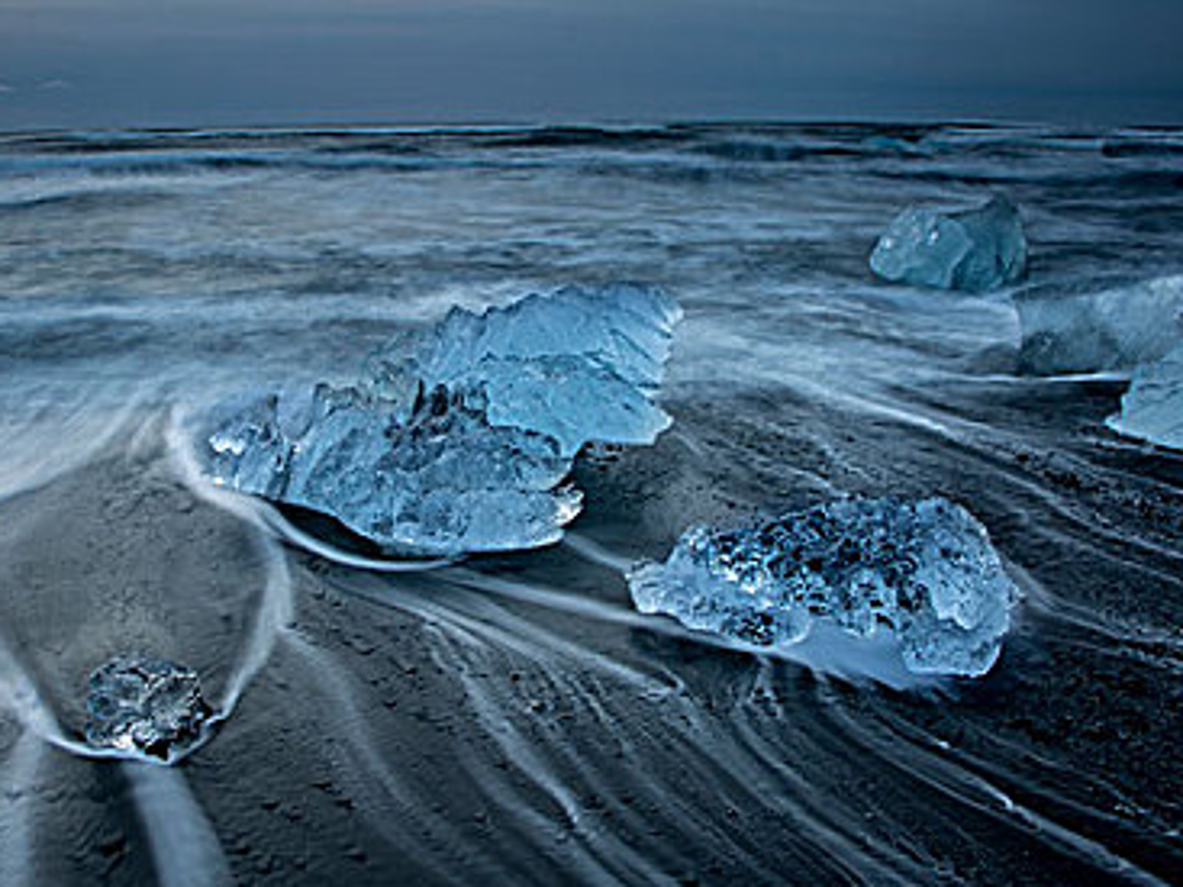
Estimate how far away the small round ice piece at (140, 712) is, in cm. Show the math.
Edges: (83, 709), (214, 709)
Actual span: about 22.7 cm
Apparent span = 214 - 83 = 131 px
Focal length: about 950 px
Depth = focal length * actual span / apparent span = 950 * 22.7 / 131 = 164.6 cm
